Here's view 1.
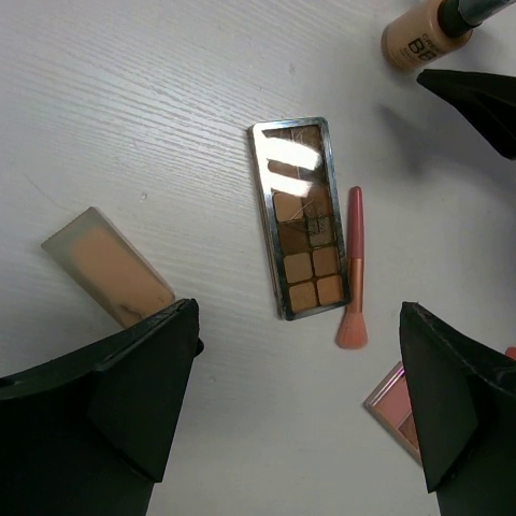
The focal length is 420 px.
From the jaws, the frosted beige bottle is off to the right as seen in the photo.
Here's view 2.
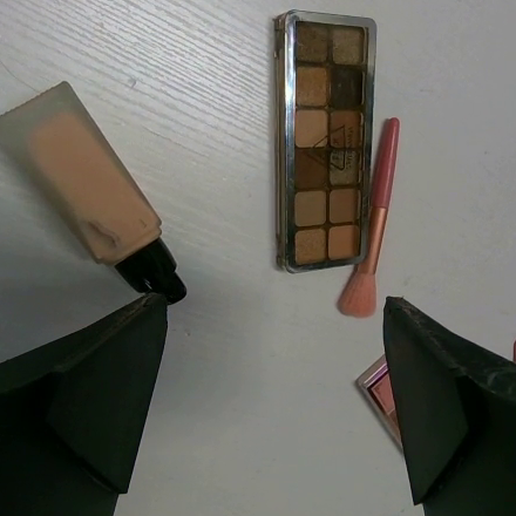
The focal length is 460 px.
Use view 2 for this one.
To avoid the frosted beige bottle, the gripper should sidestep right.
